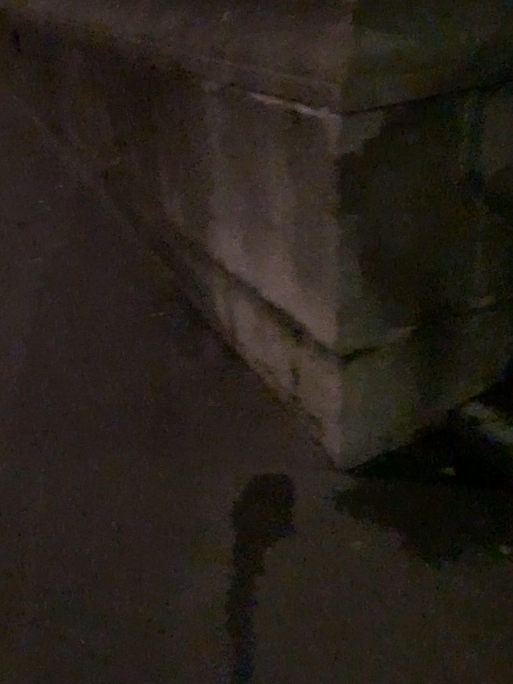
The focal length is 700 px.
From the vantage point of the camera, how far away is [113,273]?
2684 mm

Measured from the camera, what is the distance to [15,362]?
2254mm

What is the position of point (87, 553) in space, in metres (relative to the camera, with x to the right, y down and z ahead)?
(-0.39, 0.49, 1.63)

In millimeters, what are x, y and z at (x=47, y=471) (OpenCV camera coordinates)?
(-553, 342, 1852)

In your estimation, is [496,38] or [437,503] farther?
[437,503]

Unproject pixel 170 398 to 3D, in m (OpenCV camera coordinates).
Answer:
(-0.26, 0.17, 2.07)

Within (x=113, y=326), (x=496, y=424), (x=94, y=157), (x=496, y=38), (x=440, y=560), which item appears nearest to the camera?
(x=496, y=38)

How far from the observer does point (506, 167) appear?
4.92ft

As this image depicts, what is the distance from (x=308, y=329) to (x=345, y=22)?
27.8 inches

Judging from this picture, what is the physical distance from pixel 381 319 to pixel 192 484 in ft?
2.08

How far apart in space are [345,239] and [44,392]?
110 centimetres

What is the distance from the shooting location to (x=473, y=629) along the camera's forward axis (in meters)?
1.42

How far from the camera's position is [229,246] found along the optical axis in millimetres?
1997

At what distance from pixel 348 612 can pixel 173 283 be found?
1.44 meters

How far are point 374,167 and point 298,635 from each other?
3.18 ft

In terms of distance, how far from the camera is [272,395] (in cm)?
201

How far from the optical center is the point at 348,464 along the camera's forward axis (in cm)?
177

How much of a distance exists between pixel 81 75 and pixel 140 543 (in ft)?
7.02

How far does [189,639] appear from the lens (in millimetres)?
1439

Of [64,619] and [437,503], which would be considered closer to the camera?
[64,619]

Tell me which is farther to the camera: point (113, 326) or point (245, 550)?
point (113, 326)

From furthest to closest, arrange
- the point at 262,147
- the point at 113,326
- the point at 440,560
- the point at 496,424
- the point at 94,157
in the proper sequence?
1. the point at 94,157
2. the point at 113,326
3. the point at 496,424
4. the point at 262,147
5. the point at 440,560

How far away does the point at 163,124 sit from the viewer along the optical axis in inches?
87.8
